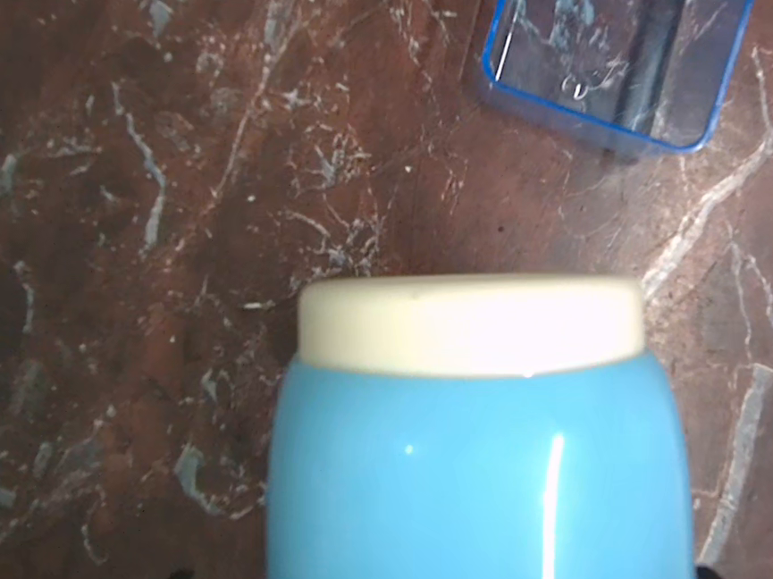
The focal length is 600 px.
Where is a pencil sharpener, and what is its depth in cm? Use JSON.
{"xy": [479, 508], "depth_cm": 6.3}
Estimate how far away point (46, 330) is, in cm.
14.0
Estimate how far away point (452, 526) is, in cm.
6.3
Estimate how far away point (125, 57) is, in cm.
14.3
